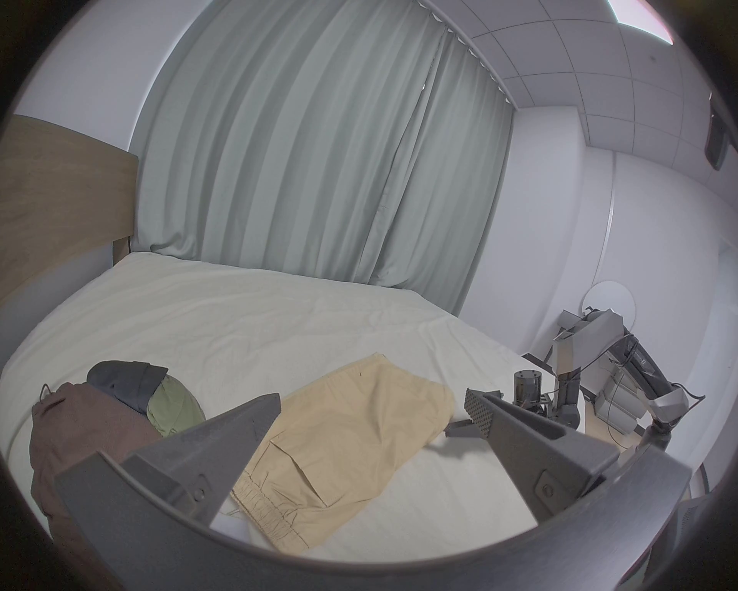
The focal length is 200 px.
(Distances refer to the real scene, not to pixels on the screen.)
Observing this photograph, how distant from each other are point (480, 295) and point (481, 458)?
199.0cm

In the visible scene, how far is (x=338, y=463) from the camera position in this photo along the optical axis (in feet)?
0.710

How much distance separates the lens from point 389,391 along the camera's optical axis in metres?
0.427

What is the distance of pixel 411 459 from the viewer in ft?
0.902

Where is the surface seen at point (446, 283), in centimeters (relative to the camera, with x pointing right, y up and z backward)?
(77.7, 12.3, -192.6)

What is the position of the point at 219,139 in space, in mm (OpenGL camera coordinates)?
(-726, 762, -662)

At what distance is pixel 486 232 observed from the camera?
1.885 m

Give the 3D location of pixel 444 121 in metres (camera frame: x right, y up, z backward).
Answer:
(0.578, 1.338, -1.161)

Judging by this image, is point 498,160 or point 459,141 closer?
point 459,141

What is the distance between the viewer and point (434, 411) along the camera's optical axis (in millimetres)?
387

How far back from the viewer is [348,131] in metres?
0.952

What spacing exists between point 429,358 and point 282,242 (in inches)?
38.17

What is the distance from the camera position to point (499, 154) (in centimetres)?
158.1

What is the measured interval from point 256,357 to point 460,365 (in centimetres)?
64.8

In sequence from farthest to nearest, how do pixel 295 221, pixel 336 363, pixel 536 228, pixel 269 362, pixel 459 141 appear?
1. pixel 536 228
2. pixel 459 141
3. pixel 295 221
4. pixel 336 363
5. pixel 269 362

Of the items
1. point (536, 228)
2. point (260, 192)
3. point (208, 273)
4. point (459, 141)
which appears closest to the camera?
point (208, 273)

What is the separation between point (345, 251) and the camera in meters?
1.329

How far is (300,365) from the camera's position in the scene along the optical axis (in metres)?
0.439

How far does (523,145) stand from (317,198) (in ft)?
7.622

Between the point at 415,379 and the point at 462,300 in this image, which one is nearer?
the point at 415,379

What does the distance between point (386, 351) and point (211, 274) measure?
2.615 feet

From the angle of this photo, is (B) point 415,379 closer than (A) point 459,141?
Yes

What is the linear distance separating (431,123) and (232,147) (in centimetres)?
133.7
